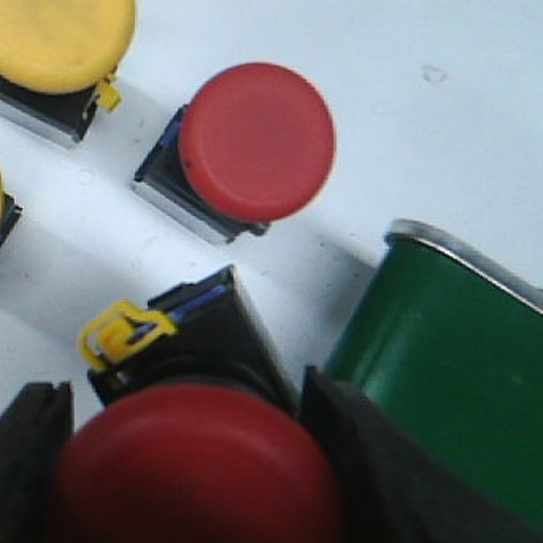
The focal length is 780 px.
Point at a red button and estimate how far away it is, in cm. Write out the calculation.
Location: (258, 126)
Endpoints: (202, 197), (312, 87)
Span in the image = sqrt((312 - 202)^2 + (197 - 87)^2) = 156 px
True span ≈ 3.8 cm
Distance = focal length * true span / span in the image = 780 * 3.8 / 156 = 19.0 cm
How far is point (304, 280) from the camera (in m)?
0.264
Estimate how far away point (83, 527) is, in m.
0.097
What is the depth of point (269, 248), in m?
0.262
